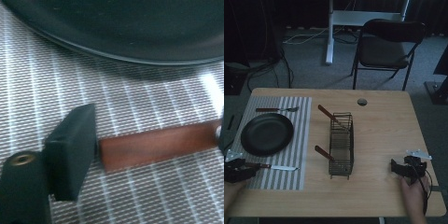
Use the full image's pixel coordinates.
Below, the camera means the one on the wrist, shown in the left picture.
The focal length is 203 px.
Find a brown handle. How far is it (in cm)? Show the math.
Pixel: (157, 145)
Edge pixels: (100, 156), (214, 136)
Apparent size = √((214 - 100)² + (156 - 136)²) = 116 px
Actual size ≈ 5.6 cm
Distance from the camera = focal length · actual size / apparent size = 203 · 5.6 / 116 = 9.8 cm
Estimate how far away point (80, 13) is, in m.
0.133
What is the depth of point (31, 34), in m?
0.131
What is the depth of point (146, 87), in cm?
12.6
